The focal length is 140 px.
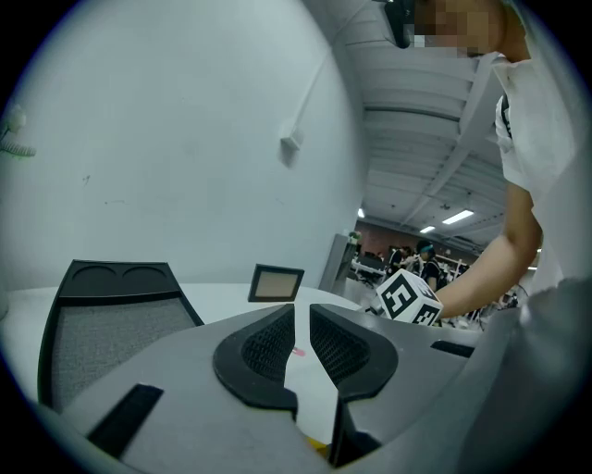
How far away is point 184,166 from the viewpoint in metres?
0.259

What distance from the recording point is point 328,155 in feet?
2.709

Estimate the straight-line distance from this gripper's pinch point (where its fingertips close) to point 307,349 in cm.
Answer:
23.0

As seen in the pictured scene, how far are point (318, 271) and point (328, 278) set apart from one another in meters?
0.179

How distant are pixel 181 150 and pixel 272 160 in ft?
1.019

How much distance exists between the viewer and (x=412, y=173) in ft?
6.645

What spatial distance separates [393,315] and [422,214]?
173.96 inches

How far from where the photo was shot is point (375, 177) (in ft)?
8.652

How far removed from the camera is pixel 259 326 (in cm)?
7.3

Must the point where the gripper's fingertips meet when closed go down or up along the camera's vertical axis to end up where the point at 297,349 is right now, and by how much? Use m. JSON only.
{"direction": "down", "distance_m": 0.177}

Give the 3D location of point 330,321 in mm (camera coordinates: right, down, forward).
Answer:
(18, 49, 72)

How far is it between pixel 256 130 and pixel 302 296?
59.6 cm

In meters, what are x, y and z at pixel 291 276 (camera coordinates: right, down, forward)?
(-0.022, 0.118, 0.409)

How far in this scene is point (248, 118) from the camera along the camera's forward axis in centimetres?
34.3

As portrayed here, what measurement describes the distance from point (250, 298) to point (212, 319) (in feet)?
0.399

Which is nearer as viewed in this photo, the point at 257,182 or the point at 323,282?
the point at 257,182

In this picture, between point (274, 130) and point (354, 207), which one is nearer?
point (274, 130)

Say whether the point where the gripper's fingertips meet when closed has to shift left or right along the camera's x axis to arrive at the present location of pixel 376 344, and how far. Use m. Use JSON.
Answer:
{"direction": "right", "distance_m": 0.024}

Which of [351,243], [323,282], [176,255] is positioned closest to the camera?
[176,255]

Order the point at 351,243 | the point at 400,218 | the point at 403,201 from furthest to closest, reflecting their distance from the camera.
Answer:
the point at 400,218 > the point at 403,201 > the point at 351,243

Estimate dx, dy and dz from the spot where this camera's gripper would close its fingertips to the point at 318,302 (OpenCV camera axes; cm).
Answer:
(6.2, 18.3, 36.6)

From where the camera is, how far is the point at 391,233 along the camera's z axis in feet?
12.402

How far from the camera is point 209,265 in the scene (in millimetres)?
391

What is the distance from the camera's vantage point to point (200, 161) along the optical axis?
28.7 cm

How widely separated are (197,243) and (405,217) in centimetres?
480.6

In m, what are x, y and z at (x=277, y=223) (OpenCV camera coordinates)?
(-0.095, -0.059, 0.616)

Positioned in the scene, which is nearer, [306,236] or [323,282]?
[306,236]
